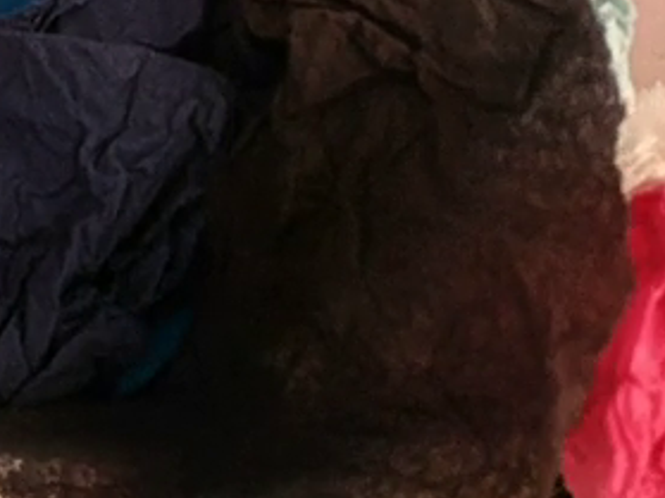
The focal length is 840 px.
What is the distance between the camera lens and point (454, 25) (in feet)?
0.26

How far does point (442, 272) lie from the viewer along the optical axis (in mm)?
71

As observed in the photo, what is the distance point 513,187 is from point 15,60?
0.06 m

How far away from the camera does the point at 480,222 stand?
0.235ft

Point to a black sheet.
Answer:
[351,349]

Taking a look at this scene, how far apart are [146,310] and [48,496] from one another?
0.03m

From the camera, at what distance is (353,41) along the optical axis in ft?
0.27

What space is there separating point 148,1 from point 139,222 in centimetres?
3.0

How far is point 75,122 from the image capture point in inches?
3.54

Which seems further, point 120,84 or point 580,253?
point 120,84

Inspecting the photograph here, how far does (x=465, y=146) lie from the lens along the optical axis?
0.244ft

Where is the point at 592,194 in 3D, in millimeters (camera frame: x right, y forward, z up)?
(23, 71, 5)

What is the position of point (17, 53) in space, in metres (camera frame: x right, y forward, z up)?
(-0.036, 0.092, 0.023)

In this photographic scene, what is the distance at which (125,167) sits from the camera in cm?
8.9

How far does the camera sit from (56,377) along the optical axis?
0.09m

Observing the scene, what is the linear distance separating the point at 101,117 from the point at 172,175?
0.01 metres
